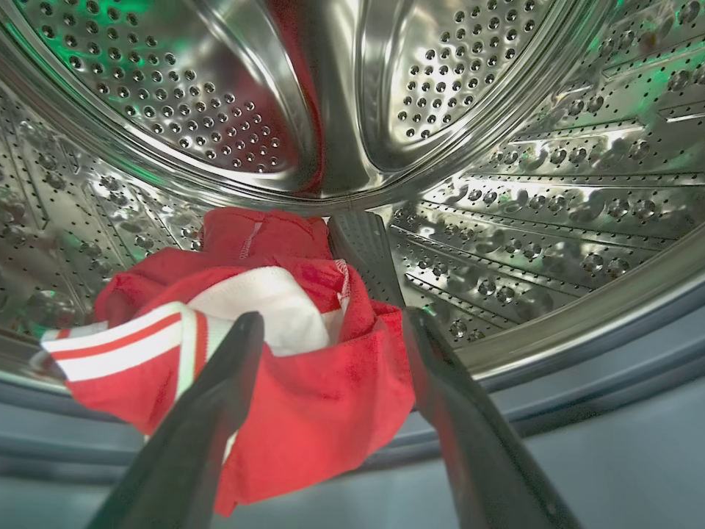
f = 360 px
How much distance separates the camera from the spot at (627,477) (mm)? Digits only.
122
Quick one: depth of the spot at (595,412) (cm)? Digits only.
13.9
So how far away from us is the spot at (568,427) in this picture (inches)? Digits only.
5.6
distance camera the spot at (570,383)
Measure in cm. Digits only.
15.1
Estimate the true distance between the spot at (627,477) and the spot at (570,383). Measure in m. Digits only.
0.037
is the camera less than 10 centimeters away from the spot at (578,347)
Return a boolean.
false
